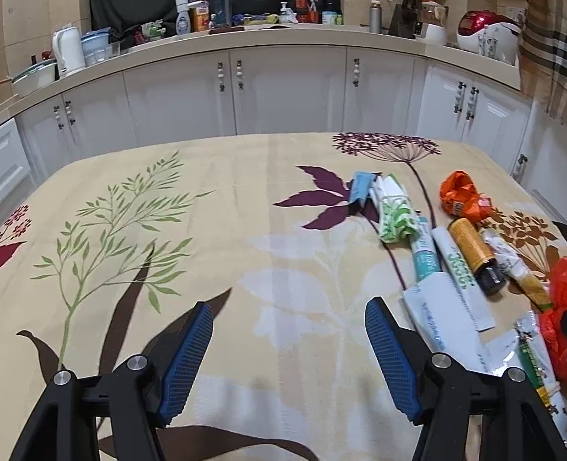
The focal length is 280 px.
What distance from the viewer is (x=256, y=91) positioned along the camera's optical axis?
0.987 metres

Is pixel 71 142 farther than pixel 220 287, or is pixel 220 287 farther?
pixel 71 142

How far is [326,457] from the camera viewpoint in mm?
106

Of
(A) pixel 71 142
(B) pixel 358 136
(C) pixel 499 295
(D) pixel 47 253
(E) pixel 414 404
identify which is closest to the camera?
(E) pixel 414 404

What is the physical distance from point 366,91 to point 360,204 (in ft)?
3.145

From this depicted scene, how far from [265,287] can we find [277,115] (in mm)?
1003

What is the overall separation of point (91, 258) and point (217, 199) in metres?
0.142

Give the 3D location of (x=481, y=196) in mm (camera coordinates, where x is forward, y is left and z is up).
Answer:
(226, -196, 34)

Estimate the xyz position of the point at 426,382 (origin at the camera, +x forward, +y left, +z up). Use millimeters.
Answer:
(66, -42, -45)

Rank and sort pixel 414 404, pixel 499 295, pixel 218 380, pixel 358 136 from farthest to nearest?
pixel 358 136 → pixel 499 295 → pixel 218 380 → pixel 414 404

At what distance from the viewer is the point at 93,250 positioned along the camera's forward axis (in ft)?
0.737

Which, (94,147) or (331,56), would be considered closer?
(331,56)

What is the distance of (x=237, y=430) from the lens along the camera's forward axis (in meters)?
0.118

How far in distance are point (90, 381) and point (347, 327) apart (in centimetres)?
14.6

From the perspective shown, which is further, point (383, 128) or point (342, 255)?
point (383, 128)

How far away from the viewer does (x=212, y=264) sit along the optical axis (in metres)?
0.212

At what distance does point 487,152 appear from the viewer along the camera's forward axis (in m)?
0.688

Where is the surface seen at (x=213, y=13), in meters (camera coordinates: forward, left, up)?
(1.168, 0.389, 1.196)

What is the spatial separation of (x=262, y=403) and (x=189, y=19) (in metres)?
1.734

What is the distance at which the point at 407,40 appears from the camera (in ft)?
2.765

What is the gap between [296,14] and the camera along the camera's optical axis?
1232 mm

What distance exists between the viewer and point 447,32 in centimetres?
92.1

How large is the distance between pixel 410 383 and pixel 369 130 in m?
1.213
